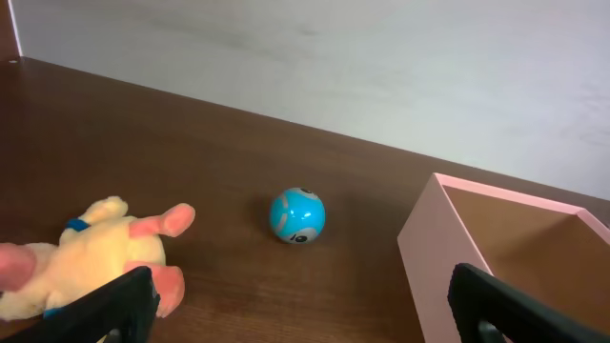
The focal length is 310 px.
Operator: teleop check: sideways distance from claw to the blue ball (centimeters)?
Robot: 0.8 centimeters to the left
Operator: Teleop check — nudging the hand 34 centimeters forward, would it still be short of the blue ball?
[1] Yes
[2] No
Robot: [2] No
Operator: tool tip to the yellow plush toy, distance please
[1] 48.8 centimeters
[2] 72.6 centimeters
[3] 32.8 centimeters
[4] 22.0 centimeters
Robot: [4] 22.0 centimeters
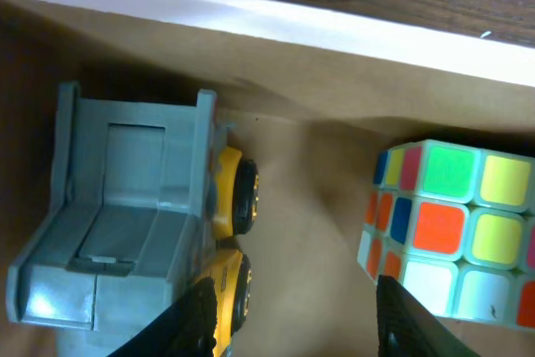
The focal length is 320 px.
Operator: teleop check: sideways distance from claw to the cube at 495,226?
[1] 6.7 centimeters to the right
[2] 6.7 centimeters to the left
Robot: [1] 6.7 centimeters to the right
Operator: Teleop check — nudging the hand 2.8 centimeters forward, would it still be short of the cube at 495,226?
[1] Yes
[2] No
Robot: [2] No
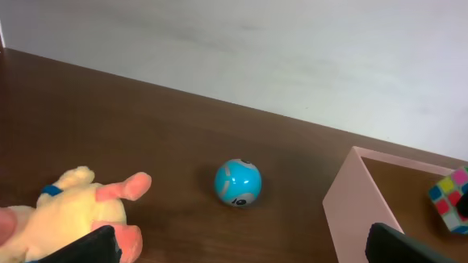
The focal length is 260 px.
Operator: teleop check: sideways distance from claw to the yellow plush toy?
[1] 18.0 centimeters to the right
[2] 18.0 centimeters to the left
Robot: [2] 18.0 centimeters to the left
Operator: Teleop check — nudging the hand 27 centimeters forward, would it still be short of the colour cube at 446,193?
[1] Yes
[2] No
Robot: [2] No
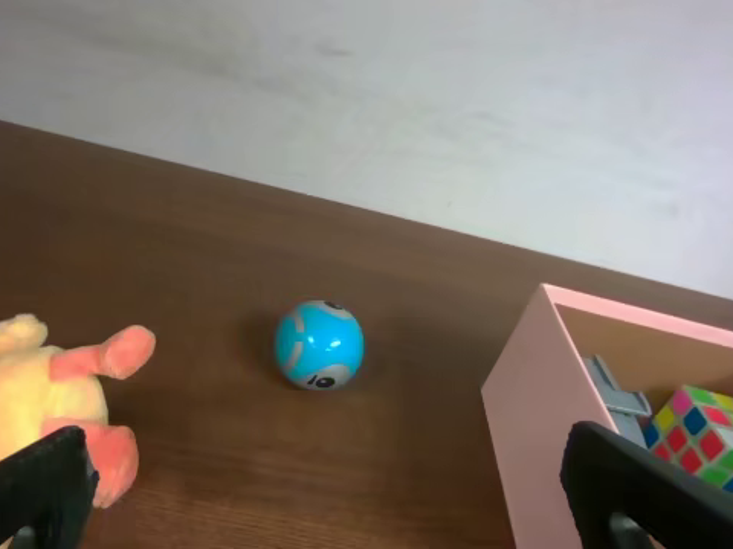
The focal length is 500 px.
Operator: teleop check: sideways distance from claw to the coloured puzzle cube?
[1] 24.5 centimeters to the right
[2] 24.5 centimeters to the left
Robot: [1] 24.5 centimeters to the right
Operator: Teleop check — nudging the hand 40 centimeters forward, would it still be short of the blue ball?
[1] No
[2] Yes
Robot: [1] No
